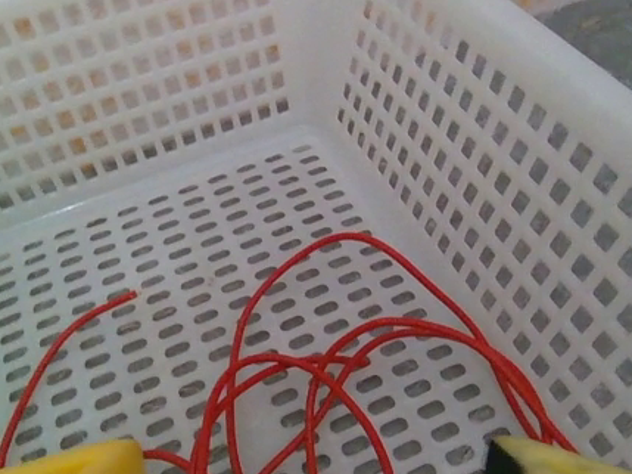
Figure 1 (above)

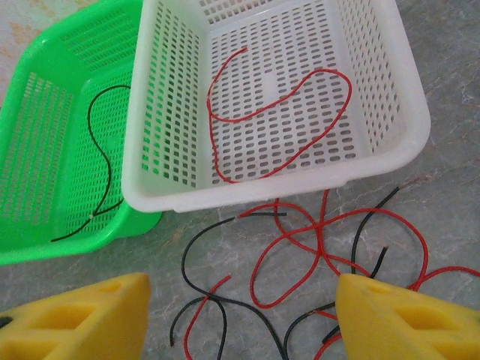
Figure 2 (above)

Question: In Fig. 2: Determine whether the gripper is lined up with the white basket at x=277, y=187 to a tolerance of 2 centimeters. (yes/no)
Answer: No

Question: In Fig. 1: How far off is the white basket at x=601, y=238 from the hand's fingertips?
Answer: The gap is 12.8 centimeters.

